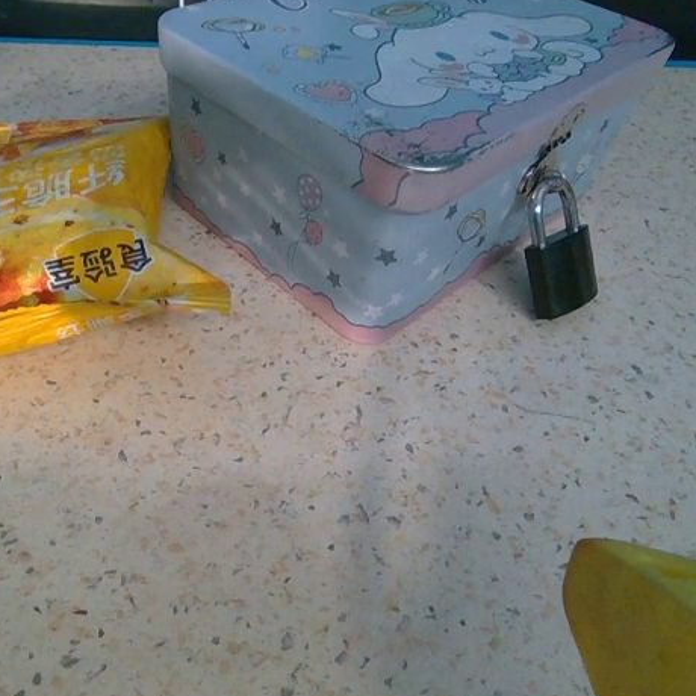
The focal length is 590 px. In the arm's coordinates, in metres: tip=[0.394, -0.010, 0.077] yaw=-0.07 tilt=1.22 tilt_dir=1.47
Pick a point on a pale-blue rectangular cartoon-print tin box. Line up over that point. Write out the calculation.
Pale-blue rectangular cartoon-print tin box: pixel (360, 132)
Where the gripper would land: (247, 681)
Offset right in the image ≈ 0.024 m
Offset up in the image ≈ 0.124 m
Image right, in the arm's axes = (cos(yaw), sin(yaw)) = (cos(-0.07), sin(-0.07)) = (0.998, -0.070)
Image up, in the arm's axes = (-sin(yaw), cos(yaw)) = (0.070, 0.998)
Move = offset right · image right + offset up · image up = 0.024 · (0.998, -0.070) + 0.124 · (0.070, 0.998) = (0.033, 0.122) m
Target = tip + move = (0.394, -0.010) + (0.033, 0.122) = (0.427, 0.112) m
Distance to move = √(0.033² + 0.122²) = 0.126 m
Lined up to begin with (within 0.02 m)? 0.126 ≥ 0.02, so no
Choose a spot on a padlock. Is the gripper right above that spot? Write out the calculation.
Padlock: pixel (559, 257)
Where the gripper would land: (247, 681)
Offset right in the image ≈ 0.111 m
Offset up in the image ≈ 0.139 m
Image right, in the arm's axes = (cos(yaw), sin(yaw)) = (cos(-0.07), sin(-0.07)) = (0.998, -0.070)
Image up, in the arm's axes = (-sin(yaw), cos(yaw)) = (0.070, 0.998)
Move = offset right · image right + offset up · image up = 0.111 · (0.998, -0.070) + 0.139 · (0.070, 0.998) = (0.121, 0.131) m
Target = tip + move = (0.394, -0.010) + (0.121, 0.131) = (0.515, 0.121) m
Distance to move = √(0.121² + 0.131²) = 0.178 m
Lined up (within 0.02 m)? 0.178 ≥ 0.02, so no
